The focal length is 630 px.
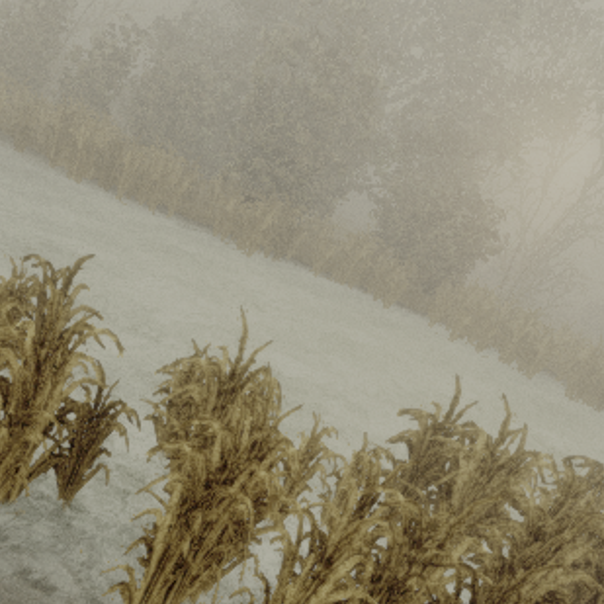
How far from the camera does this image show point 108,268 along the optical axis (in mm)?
12336

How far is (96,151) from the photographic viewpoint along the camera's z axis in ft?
65.6

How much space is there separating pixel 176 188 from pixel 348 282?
6.79m

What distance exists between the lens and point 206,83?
26.5 m

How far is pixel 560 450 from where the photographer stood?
48.8ft

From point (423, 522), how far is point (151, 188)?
1816cm

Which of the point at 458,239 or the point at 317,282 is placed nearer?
the point at 317,282

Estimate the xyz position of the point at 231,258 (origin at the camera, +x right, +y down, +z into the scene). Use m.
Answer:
(-2.15, -1.20, 18.74)

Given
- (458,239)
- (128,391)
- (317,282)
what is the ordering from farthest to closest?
(458,239)
(317,282)
(128,391)

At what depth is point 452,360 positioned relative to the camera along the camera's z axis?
19129mm

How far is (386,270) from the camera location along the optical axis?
22293mm

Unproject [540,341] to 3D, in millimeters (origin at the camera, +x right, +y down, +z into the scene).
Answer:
(7458, 1410, 21517)

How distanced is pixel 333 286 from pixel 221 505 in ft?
58.6

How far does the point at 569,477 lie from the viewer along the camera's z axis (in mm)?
6446

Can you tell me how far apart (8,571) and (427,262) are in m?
21.8

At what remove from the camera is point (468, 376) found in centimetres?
1810

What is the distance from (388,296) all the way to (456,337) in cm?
254

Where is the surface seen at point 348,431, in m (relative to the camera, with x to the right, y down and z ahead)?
(0.72, 2.09, 10.07)

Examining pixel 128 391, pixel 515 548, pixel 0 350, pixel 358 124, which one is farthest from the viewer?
pixel 358 124

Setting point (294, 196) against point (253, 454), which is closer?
point (253, 454)

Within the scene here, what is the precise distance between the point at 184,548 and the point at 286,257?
19376mm

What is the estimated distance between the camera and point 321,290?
2033cm
